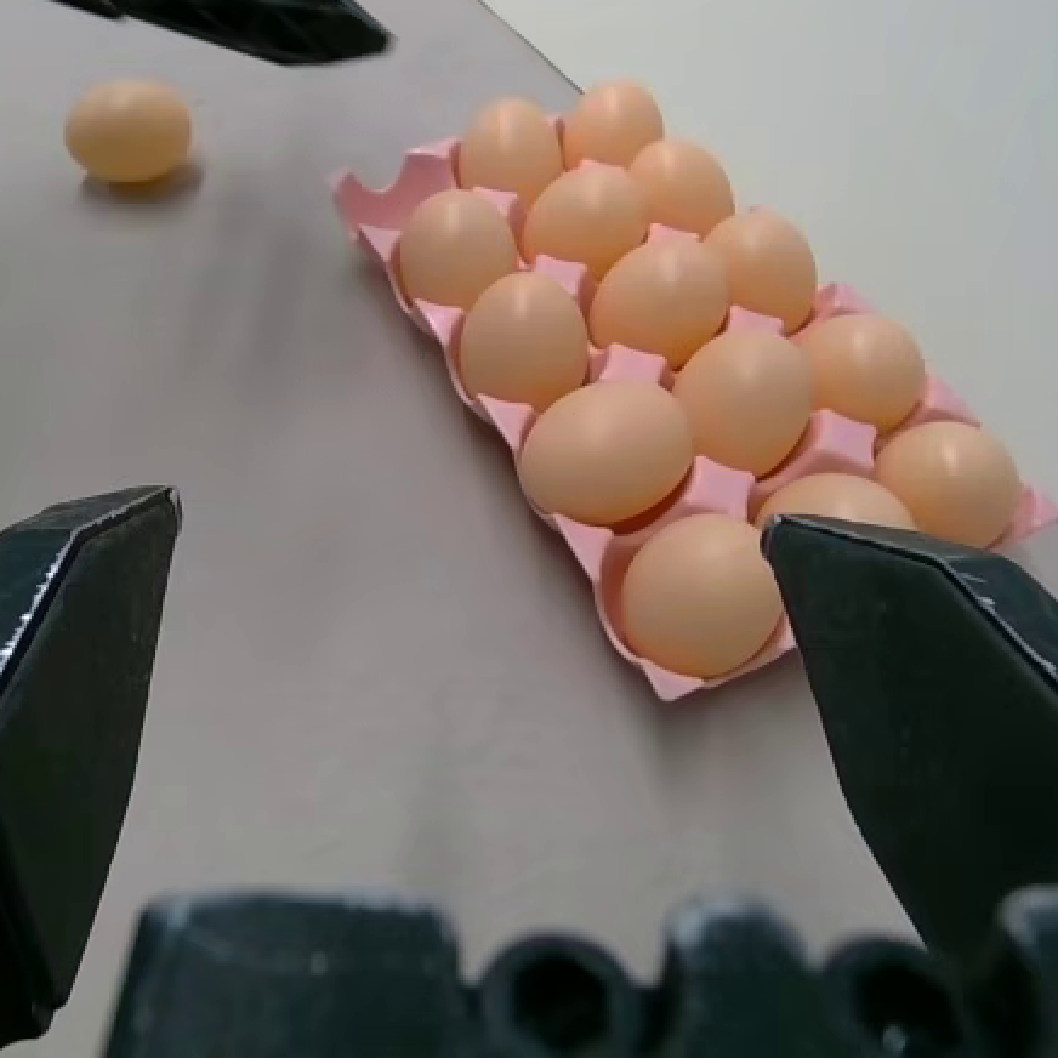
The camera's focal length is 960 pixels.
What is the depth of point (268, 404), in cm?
32.1
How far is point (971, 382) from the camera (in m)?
0.337
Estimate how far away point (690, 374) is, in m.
0.280
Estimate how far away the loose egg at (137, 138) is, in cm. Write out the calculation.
Real span ≈ 4.8 cm
Endpoints: (64, 138), (190, 138)
Span in the image = 190 - 64 = 126 px
Depth = focal length · real span / span in the image = 960 · 4.8 / 126 = 36.6 cm
